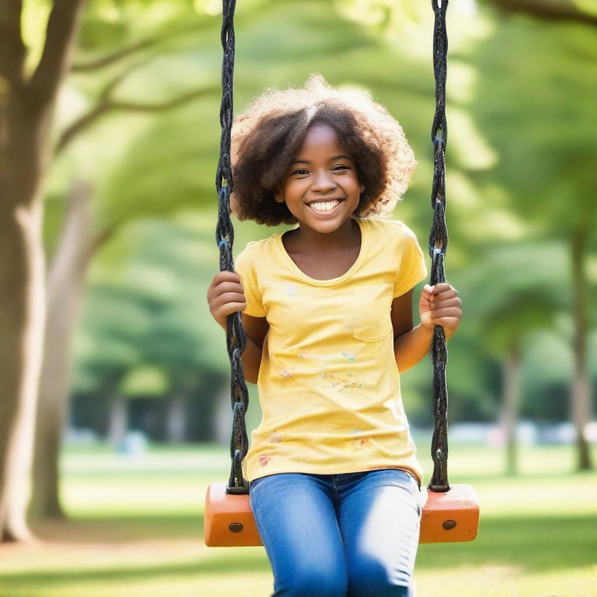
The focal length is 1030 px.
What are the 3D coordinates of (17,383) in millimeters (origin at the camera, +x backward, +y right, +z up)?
(-8578, -2334, -705)

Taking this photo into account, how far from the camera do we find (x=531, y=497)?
13.9 meters

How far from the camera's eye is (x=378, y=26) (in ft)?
29.5

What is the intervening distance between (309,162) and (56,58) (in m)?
5.48

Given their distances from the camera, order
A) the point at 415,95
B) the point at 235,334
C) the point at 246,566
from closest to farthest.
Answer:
the point at 235,334 < the point at 246,566 < the point at 415,95

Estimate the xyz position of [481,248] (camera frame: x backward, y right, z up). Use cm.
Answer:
(-1955, 347, 94)

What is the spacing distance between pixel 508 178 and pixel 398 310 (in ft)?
38.5

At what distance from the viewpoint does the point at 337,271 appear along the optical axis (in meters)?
3.04

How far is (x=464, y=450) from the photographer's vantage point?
33.6 m

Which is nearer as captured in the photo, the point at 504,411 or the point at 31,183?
the point at 31,183

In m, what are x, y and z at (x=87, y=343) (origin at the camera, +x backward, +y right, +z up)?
(-28.89, -5.92, -1.27)

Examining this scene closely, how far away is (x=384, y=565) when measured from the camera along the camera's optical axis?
8.37ft

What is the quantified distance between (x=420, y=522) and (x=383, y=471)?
200 mm

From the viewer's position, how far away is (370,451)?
2.81m

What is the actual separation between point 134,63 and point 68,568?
6.10 m

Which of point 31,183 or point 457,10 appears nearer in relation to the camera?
point 31,183

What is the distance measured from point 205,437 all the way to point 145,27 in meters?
26.5

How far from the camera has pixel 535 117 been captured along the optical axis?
526 inches

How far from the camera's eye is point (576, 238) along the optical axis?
17.2 m

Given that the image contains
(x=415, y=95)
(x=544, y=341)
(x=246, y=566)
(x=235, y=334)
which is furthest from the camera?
(x=544, y=341)

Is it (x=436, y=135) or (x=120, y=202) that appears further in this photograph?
(x=120, y=202)

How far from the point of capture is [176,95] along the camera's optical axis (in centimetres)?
1263

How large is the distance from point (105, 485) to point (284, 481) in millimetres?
16583
